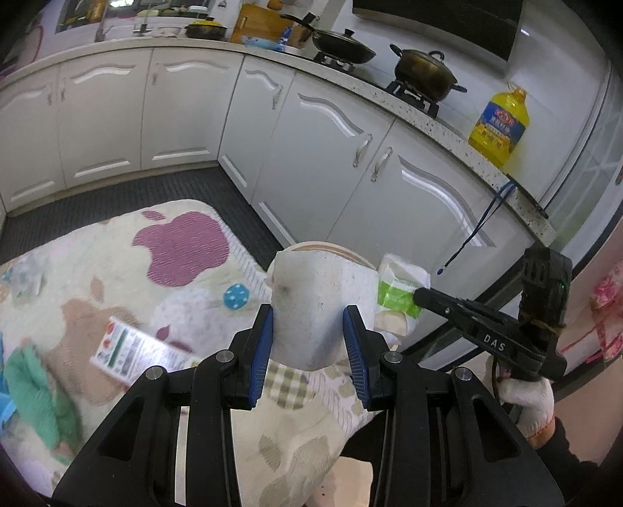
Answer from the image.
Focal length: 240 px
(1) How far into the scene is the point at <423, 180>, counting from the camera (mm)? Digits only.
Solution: 512
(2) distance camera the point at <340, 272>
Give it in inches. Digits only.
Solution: 4.8
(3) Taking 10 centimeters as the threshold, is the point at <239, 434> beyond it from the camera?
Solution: yes
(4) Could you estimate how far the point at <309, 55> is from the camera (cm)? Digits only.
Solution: 103.3
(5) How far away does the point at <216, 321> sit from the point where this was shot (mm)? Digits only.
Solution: 235
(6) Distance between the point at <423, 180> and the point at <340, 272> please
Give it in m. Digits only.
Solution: 0.506
